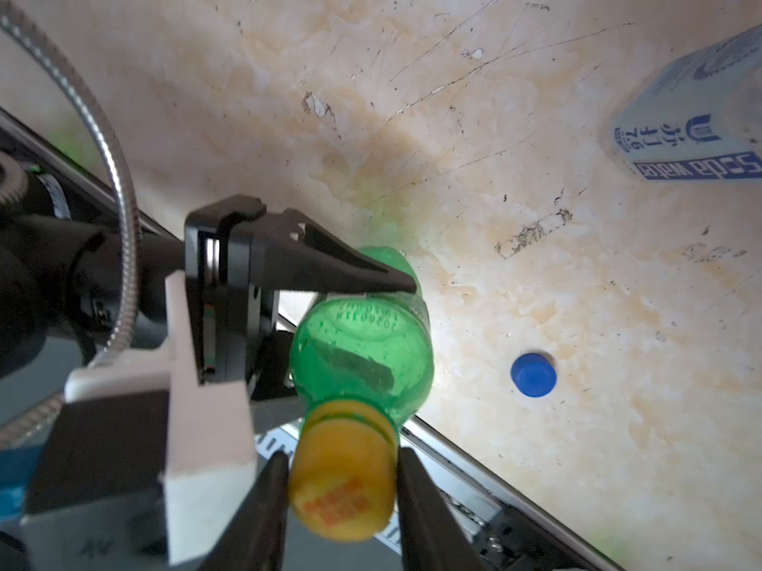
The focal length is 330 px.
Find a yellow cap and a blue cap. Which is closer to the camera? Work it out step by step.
Yellow cap: pixel (343, 506), depth ≈ 8.1 cm
Blue cap: pixel (534, 374), depth ≈ 27.0 cm
Compare the depths: 8.1 < 27.0
Answer: yellow cap
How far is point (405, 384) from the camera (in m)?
0.129
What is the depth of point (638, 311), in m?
0.257
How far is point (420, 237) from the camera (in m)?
0.267
